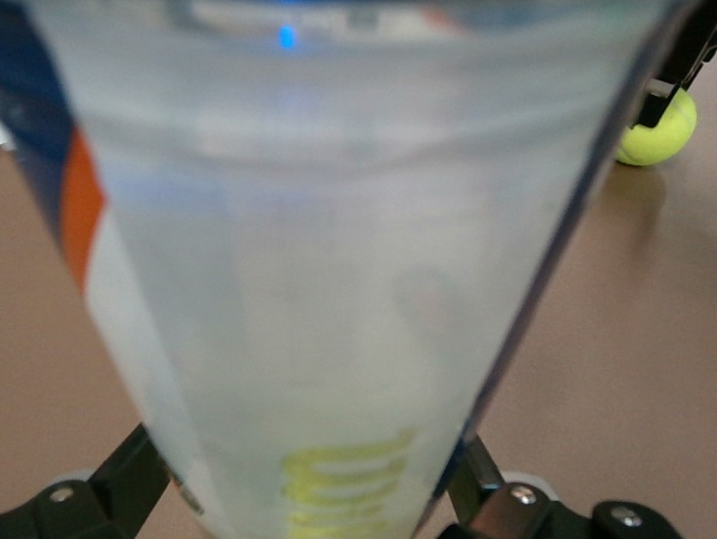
[INFO] Gripper-view vertical move to the tube at (345, 275): up
[INFO] the tube at (345, 275) left-right offset: right: 1.3 cm
